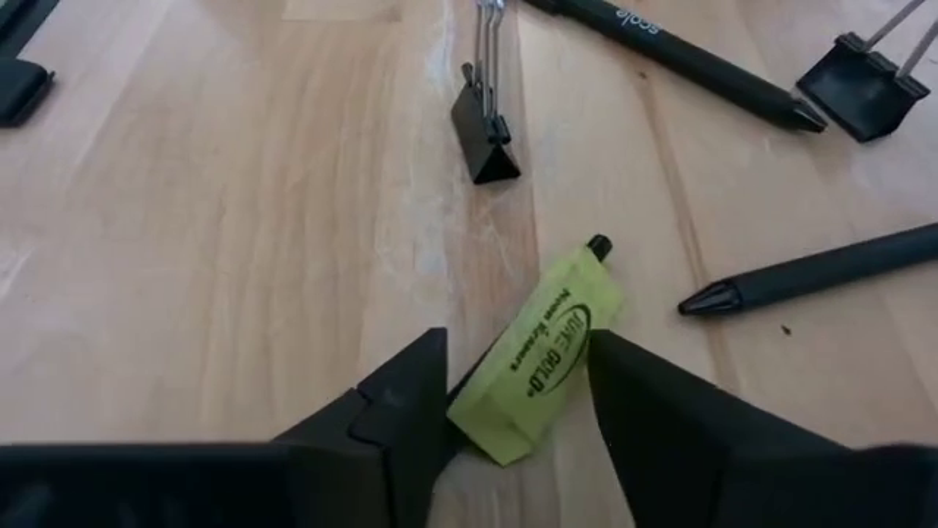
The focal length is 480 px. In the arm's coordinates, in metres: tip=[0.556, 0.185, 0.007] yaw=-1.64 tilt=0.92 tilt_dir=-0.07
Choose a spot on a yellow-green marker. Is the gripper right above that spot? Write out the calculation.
Yellow-green marker: at (538, 360)
Where the gripper would land: (516, 346)
Gap right in the image ≈ 0.004 m
Gap up in the image ≈ -0.005 m
Image right, in the arm's axes = (cos(yaw), sin(yaw)) = (cos(-1.64), sin(-1.64)) = (-0.069, -0.998)
Image up, in the arm's axes = (-sin(yaw), cos(yaw)) = (0.998, -0.069)
Move = gap right × image right + gap up × image up = 0.004 × (-0.069, -0.998) + (-0.005) × (0.998, -0.069) = (-0.005, -0.004) m
New position = tip + move = (0.556, 0.185) + (-0.005, -0.004) = (0.551, 0.181) m
Length of the move = √((-0.005)² + (-0.004)²) = 0.006 m
Lined up (within 0.02 m)? 0.006 < 0.02, so yes
